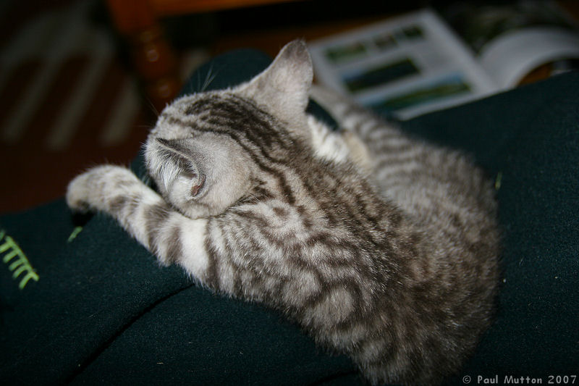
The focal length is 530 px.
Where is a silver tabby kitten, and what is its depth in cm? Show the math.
Position in the image: (315, 221)
Opposite edges: (148, 143), (492, 302)
Size in the image = √((492 − 148)² + (302 − 143)²) = 379 px
Physical size ≈ 22.0 cm
Distance from the camera = focal length × physical size / size in the image = 530 × 22.0 / 379 = 30.8 cm
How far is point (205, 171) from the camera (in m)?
0.283
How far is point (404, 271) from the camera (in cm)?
30.4
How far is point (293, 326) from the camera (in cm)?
30.5
